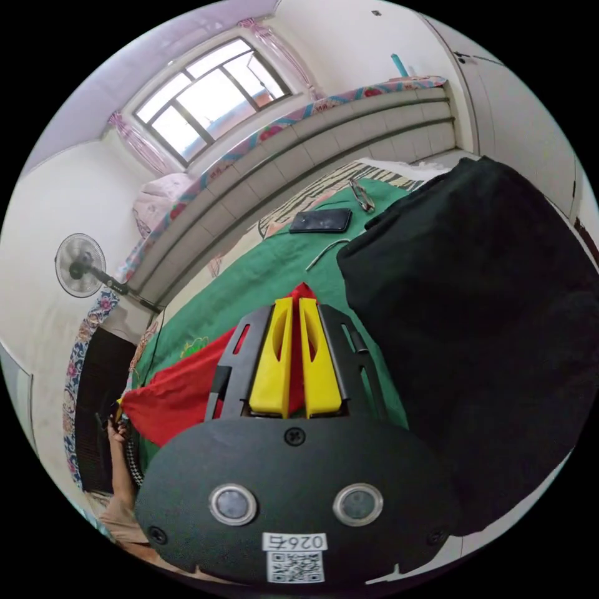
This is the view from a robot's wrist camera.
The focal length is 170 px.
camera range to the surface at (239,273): 584 millimeters.
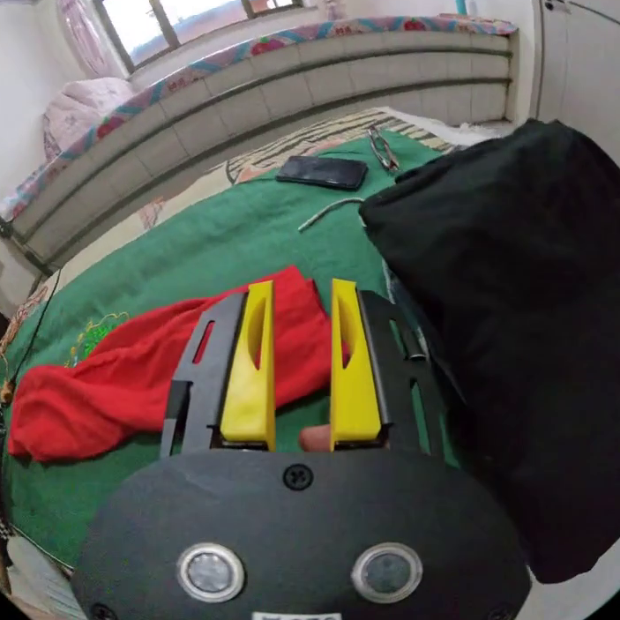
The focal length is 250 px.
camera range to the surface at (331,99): 1004 millimeters.
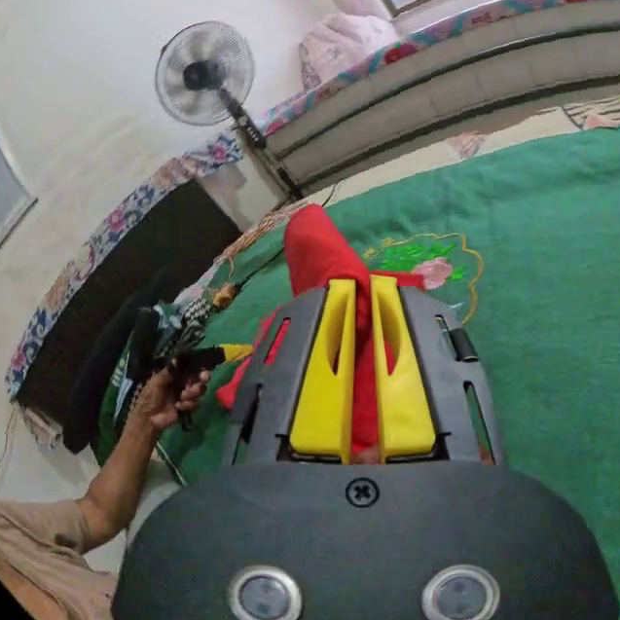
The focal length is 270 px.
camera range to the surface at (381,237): 538 millimeters.
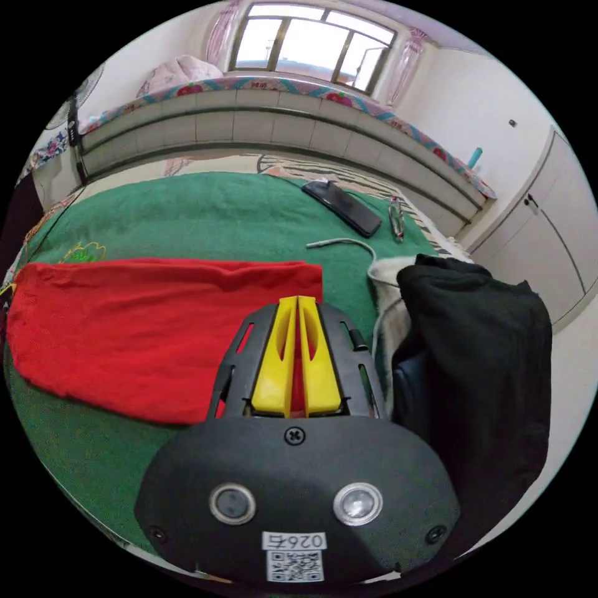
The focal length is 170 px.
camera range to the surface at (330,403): 60 millimeters.
